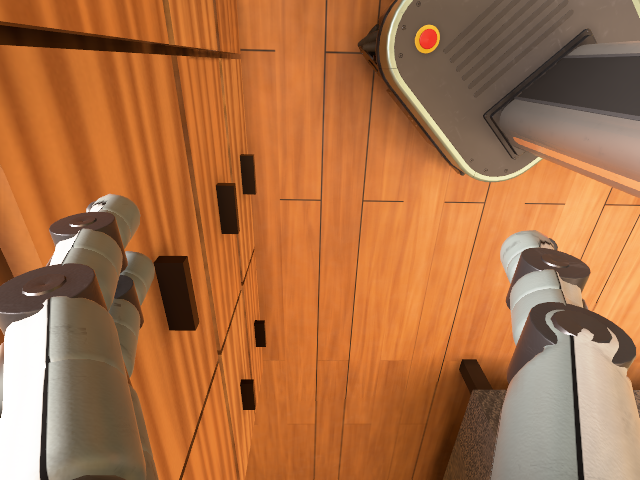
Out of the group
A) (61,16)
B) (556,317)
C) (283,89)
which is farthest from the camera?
(283,89)

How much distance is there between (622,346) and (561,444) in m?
0.03

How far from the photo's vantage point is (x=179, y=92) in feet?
1.51

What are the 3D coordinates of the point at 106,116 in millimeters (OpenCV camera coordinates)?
(-184, -106, 293)

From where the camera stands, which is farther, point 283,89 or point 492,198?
point 492,198

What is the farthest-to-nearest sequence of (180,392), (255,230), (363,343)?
(363,343)
(255,230)
(180,392)

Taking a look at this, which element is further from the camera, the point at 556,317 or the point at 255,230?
the point at 255,230

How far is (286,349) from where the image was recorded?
1.36 meters

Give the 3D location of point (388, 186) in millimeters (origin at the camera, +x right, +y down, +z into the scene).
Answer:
(212, -165, 1051)

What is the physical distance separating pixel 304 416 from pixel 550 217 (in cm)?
127.8

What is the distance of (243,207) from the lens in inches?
34.95

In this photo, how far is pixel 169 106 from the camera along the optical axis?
42.2 cm

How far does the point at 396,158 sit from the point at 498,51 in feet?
1.27

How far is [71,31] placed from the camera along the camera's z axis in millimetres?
256

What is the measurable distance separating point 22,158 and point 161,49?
1.152ft

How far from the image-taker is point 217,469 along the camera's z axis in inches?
26.24

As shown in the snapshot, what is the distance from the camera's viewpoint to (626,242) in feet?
3.79

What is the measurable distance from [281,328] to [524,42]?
1112mm

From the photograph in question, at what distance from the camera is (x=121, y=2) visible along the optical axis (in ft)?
1.03

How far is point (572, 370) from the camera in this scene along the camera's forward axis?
6.4 cm

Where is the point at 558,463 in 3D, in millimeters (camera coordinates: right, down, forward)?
(35, 33, 50)

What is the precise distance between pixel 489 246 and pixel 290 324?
2.506 feet

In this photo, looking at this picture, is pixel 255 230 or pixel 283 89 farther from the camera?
pixel 255 230
